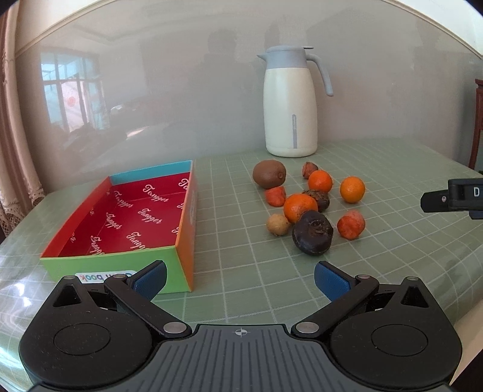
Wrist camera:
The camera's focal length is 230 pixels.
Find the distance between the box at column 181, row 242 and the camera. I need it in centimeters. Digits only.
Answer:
18.8
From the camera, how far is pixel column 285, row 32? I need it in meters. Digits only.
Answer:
0.451
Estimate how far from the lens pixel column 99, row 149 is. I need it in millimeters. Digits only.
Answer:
530
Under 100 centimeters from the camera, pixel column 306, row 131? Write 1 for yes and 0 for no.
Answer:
1
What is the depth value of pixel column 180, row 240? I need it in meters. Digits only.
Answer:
0.184
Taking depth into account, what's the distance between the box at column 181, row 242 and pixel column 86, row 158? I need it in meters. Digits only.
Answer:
0.553
